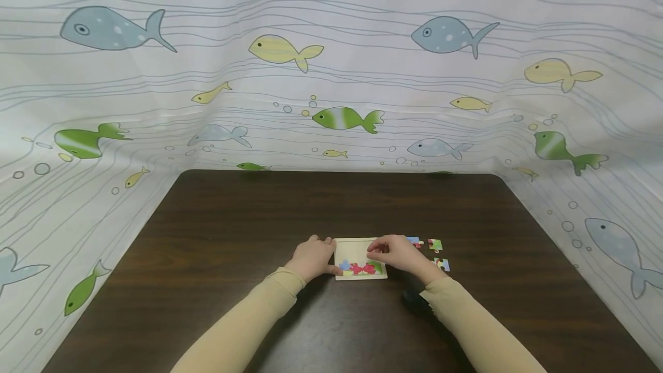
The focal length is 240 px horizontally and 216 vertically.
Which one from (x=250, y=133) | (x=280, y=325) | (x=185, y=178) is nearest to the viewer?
(x=280, y=325)

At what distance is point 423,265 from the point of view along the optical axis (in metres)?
0.433

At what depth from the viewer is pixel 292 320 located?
449mm

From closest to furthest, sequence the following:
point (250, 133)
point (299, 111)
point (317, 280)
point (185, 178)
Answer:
point (317, 280) → point (299, 111) → point (250, 133) → point (185, 178)

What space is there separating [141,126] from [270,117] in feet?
0.879

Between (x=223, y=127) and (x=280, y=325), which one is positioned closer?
(x=280, y=325)

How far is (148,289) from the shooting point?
46.8 centimetres

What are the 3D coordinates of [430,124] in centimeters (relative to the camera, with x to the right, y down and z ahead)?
(23.9, -17.3, 60.8)

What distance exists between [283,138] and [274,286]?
414 mm

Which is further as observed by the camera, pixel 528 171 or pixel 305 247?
pixel 528 171

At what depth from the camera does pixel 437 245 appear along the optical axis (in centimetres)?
57.4

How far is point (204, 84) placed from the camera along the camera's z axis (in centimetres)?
49.2

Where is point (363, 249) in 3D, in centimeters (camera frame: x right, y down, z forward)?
(6.3, 16.3, 55.4)

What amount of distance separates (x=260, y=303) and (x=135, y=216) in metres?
0.416

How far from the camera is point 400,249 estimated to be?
0.461m

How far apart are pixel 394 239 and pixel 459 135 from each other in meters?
0.360

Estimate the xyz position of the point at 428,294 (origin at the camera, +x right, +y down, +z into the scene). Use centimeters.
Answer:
(16.1, 20.7, 41.5)

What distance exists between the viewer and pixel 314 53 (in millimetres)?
473

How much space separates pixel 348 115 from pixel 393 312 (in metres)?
0.485

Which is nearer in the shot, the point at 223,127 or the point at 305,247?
the point at 305,247

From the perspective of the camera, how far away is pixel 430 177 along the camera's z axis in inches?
31.86

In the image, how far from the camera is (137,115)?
1.592ft

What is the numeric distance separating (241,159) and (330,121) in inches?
11.80
